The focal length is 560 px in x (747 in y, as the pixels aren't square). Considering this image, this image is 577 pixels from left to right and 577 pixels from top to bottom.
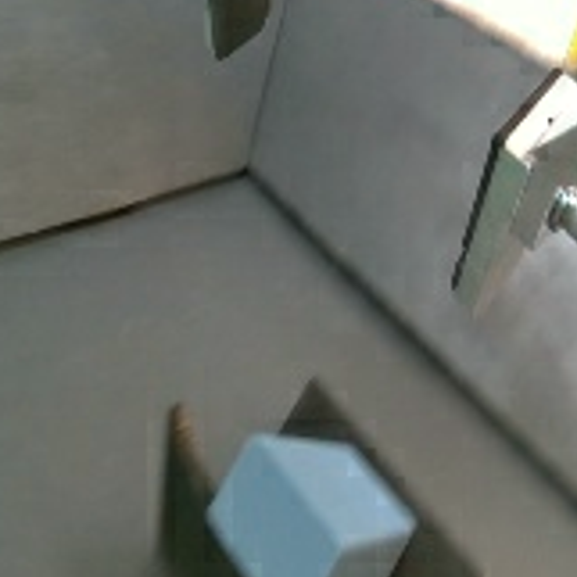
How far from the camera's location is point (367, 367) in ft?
1.331

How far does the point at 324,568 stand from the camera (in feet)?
0.663

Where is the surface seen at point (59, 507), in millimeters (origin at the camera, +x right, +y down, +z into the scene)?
(-115, 83, 290)

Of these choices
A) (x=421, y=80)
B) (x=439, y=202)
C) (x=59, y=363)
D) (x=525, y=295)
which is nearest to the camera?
(x=59, y=363)

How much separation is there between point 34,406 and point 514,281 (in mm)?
325

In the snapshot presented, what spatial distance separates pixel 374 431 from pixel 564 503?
5.08 inches

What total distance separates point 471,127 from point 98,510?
34.8cm

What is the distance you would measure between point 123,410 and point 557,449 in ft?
0.914

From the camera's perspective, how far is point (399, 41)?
1.653 ft

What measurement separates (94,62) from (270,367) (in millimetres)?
229

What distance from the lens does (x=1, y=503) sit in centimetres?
28.4

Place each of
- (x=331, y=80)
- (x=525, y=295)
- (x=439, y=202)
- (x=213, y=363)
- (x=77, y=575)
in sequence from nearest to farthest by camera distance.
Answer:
(x=77, y=575), (x=213, y=363), (x=525, y=295), (x=439, y=202), (x=331, y=80)

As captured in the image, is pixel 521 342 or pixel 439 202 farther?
pixel 439 202

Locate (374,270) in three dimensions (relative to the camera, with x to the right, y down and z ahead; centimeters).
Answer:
(7.0, -1.1, 45.1)

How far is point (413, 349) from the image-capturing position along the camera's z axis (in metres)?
0.429

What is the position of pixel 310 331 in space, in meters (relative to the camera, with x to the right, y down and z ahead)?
(0.016, 0.023, 0.416)

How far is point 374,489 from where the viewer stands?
0.284 m

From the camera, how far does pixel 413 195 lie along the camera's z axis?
1.493ft

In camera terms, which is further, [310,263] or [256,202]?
[256,202]

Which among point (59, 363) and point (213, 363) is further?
point (213, 363)

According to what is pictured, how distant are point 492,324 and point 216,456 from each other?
211mm

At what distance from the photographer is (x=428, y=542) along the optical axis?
284 millimetres

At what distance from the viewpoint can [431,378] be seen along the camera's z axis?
41.3 cm
